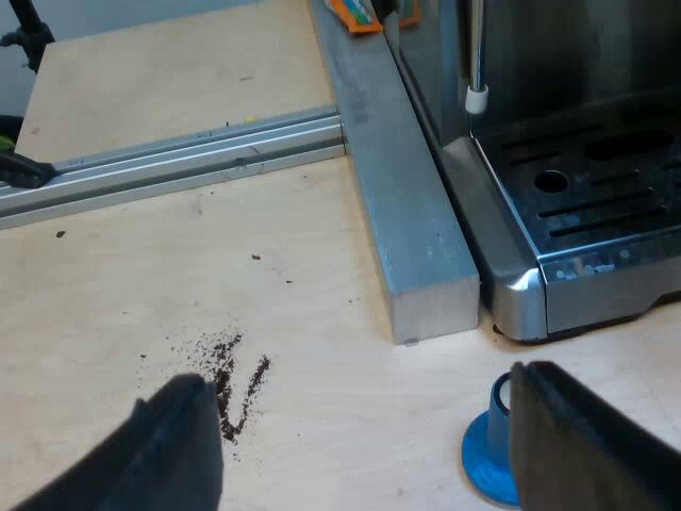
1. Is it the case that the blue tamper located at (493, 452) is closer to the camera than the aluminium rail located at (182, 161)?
Yes
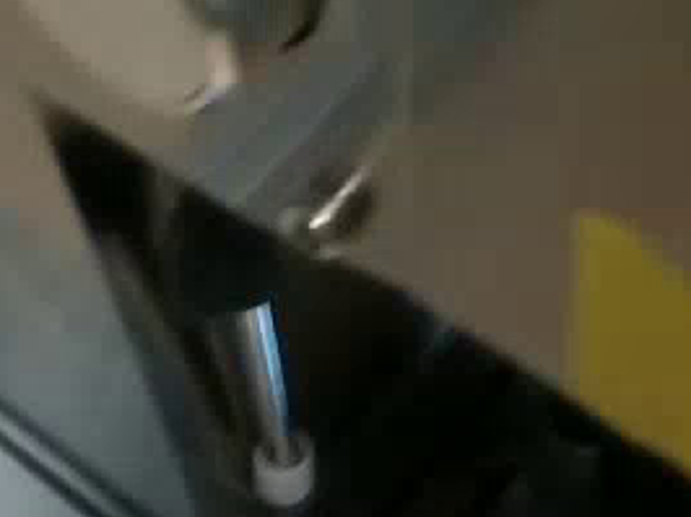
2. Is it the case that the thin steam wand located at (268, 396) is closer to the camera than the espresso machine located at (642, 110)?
No
